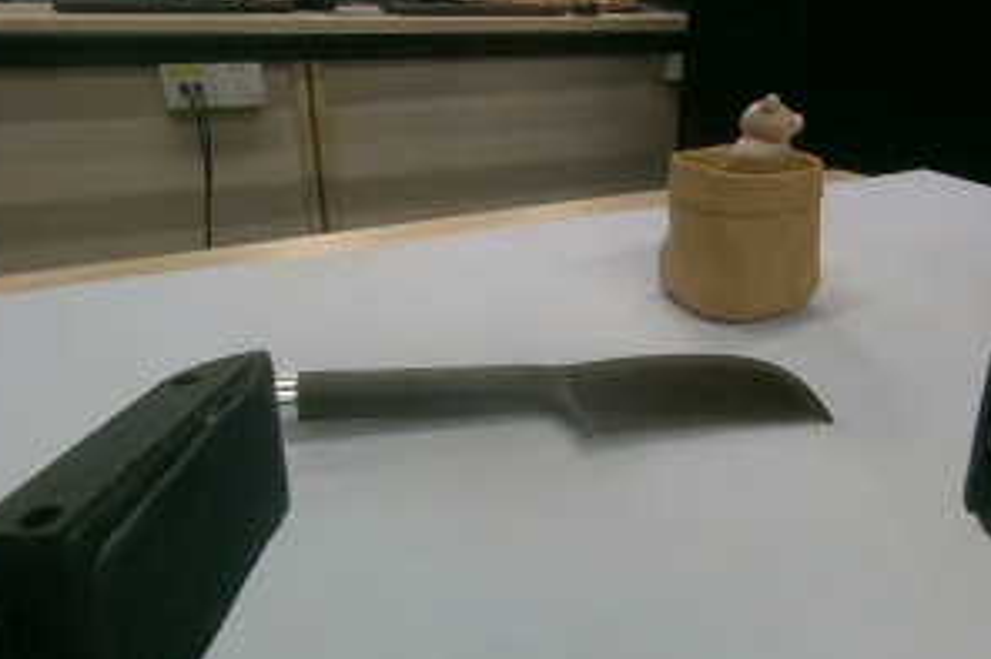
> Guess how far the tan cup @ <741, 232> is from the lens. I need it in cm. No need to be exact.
35 cm or so.
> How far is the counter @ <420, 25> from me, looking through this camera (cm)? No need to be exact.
It's 137 cm away.
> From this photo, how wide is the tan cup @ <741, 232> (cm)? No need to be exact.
Around 8 cm, I'd say.
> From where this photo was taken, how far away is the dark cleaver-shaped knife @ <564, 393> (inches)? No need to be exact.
11 in or so.
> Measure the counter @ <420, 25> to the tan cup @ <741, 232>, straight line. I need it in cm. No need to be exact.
Somewhere around 120 cm.
